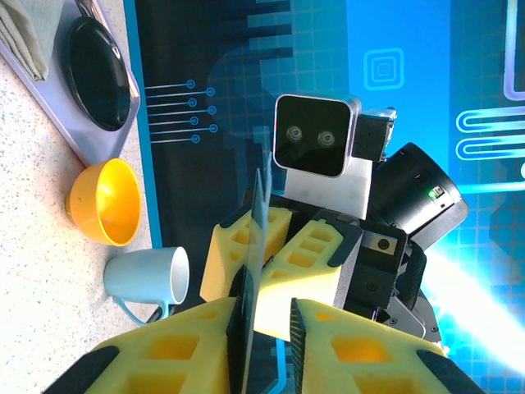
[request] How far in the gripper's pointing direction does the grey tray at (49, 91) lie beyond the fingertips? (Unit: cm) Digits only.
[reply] 30.4
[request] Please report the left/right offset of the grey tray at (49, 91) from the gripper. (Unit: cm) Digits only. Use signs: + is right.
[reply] -25.0
